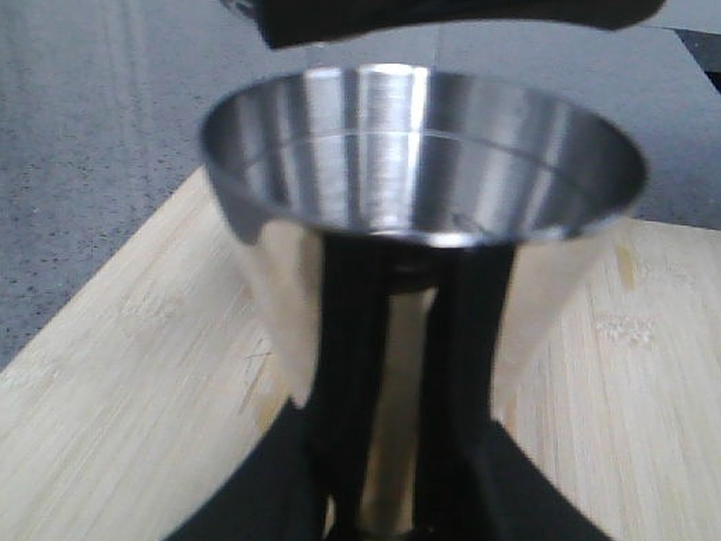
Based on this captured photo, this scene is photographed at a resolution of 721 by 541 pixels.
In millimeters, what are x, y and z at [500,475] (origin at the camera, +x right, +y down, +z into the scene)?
(16, 24, 81)

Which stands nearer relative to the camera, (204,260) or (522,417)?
(522,417)

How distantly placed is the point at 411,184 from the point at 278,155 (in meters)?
0.021

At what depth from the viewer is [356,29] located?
0.107 metres

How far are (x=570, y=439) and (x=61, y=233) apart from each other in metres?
0.227

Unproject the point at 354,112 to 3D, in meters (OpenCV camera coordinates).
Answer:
(-0.001, -0.024, 0.102)

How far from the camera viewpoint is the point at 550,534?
71 millimetres

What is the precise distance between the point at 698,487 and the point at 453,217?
4.81 inches

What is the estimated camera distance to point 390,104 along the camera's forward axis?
102 millimetres

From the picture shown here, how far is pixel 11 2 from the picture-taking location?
23.46 inches

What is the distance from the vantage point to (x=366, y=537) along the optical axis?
0.072 m

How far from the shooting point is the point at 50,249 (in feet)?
0.959

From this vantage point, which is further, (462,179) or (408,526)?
(462,179)

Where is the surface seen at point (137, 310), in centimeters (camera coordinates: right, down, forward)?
(-7.5, 1.3, 23.4)

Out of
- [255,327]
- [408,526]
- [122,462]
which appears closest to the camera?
[408,526]

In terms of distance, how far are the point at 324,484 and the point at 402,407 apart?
0.019 metres

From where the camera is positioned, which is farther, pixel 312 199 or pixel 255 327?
pixel 255 327

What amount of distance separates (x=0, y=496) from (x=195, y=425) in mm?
48

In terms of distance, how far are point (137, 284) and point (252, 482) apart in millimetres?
181

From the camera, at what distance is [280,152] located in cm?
9.4

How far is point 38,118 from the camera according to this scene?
0.403 m

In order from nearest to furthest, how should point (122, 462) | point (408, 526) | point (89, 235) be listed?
point (408, 526), point (122, 462), point (89, 235)

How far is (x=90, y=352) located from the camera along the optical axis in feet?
0.708
